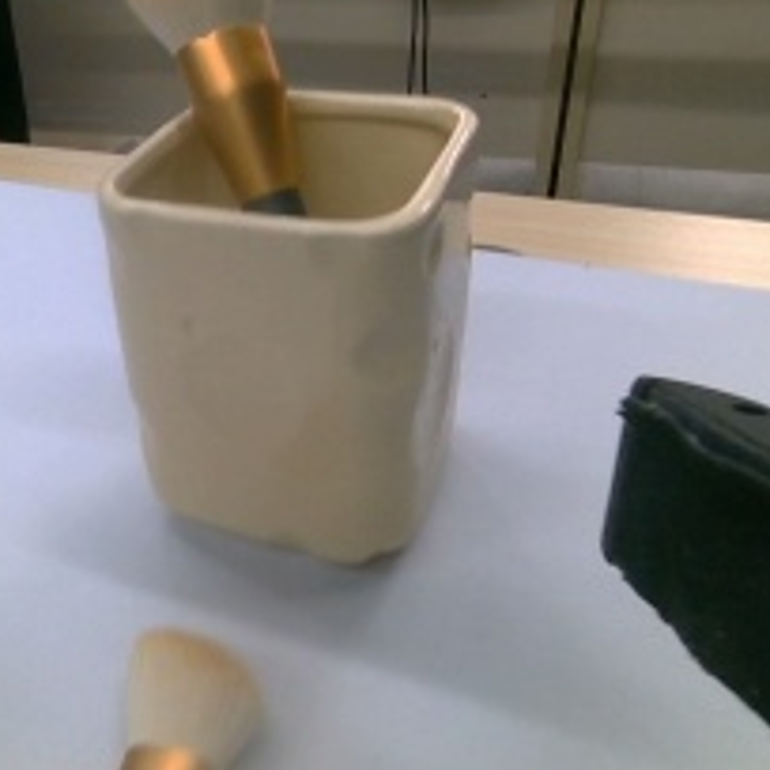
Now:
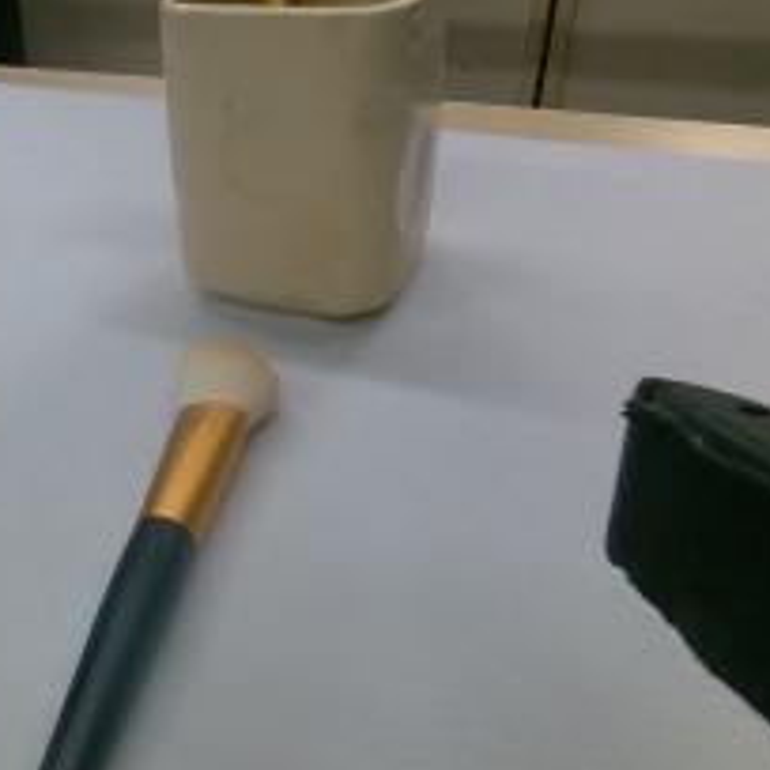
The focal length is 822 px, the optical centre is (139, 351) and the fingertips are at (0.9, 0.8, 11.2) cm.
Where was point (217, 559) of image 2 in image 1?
out of view
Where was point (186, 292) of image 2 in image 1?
[156, 511]
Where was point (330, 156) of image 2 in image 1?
[323, 397]
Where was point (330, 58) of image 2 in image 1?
[318, 287]
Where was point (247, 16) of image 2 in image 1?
[210, 226]
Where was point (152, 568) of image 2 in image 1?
out of view
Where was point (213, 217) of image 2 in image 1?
[180, 443]
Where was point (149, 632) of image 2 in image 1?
out of view
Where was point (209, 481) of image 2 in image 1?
out of view
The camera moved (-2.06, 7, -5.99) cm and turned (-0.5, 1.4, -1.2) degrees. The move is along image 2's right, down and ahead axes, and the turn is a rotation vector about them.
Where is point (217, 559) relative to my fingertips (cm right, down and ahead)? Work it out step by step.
Match in image 1: out of view, so can't triangulate
Depth by eye ≈ 21.3 cm
Right of the camera = (x - centre x) · depth / focal length = (217 - 139) · 21.3 / 822 = 2.0 cm
Down from the camera = (y - centre y) · depth / focal length = (559 - 351) · 21.3 / 822 = 5.4 cm
Offset = (right, down, depth) - fingertips = (2.0, 5.4, 21.3) - (0.9, 0.8, 11.2) = (1.1, 4.6, 10.1) cm
Between the fingers? no
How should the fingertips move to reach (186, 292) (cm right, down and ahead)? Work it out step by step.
Match in image 1: (156, 511)
Lens distortion: small
Without the rotation = (156, 511) rotated by (0.5, -1.4, 1.2) degrees = (133, 504)
Parallax in y = 504 - 292 = 212 px
Pixels from centre = 504 - 351 = 153 px
Depth = (focal length · move down - pixels from centre · move ahead) / parallax = (822 · 7 - 153 · (-5.99)) / 212 = (5754 - (-916.47)) / 212 = 6670.47 / 212 = 31.5 cm
Right of the camera = (x - centre x) · depth / focal length = (186 - 139) · 31.5 / 822 = 1.8 cm
Down from the camera = (y - centre y) · depth / focal length = (292 - 351) · 31.5 / 822 = -2.3 cm
Offset = (right, down, depth) - fingertips = (1.8, -2.3, 31.5) - (0.9, 0.8, 11.2) = (0.9, -3.1, 20.3) cm
Between the fingers? no
